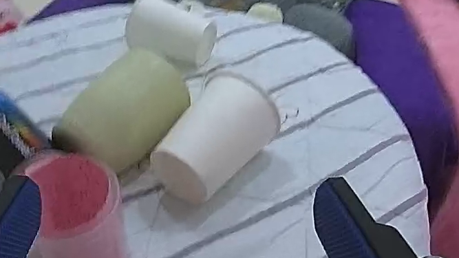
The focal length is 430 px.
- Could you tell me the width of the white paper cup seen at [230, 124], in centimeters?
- 5.8 centimetres
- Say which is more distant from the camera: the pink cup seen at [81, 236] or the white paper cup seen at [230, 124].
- the white paper cup
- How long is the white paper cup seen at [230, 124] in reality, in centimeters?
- 10.2 centimetres
